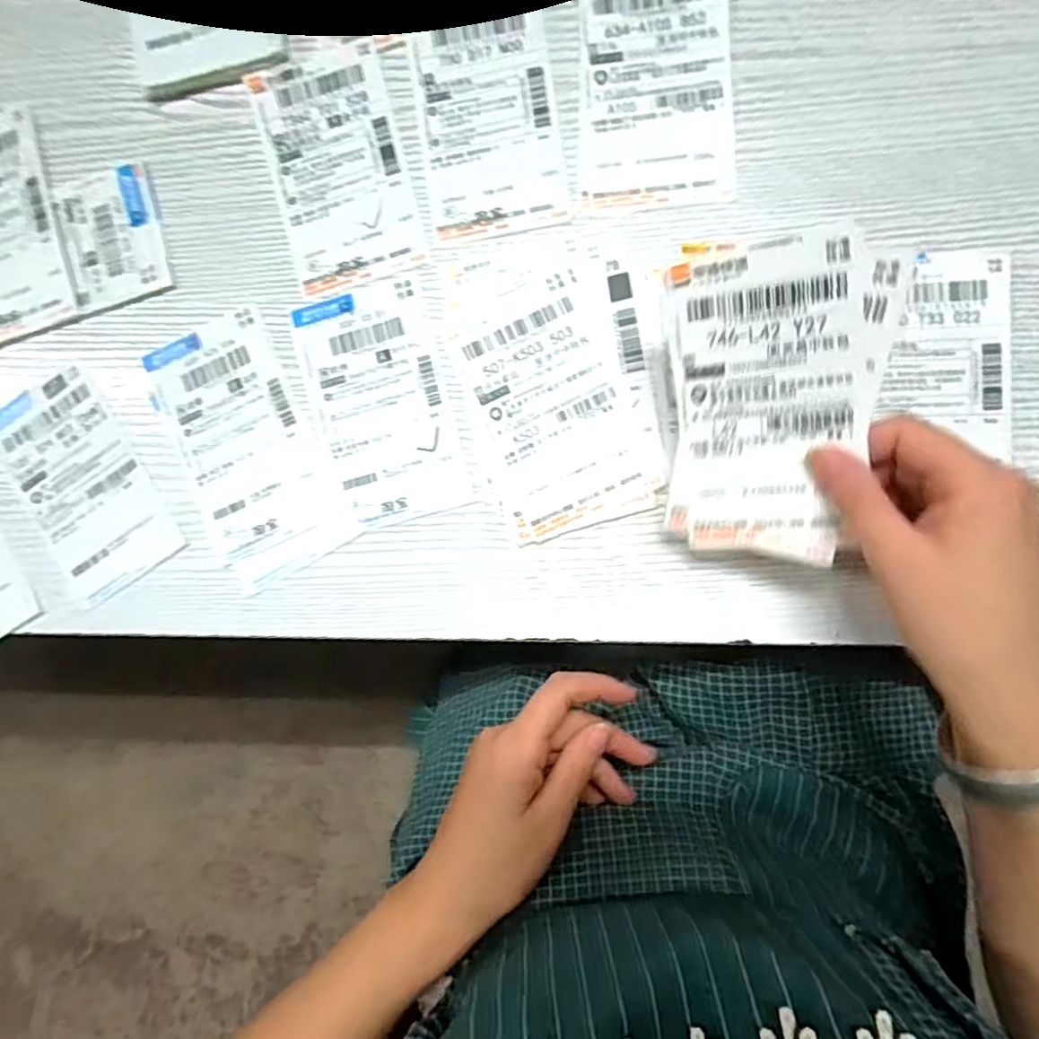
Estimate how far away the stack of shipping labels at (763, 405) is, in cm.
27.6
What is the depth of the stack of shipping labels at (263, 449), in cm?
35.6
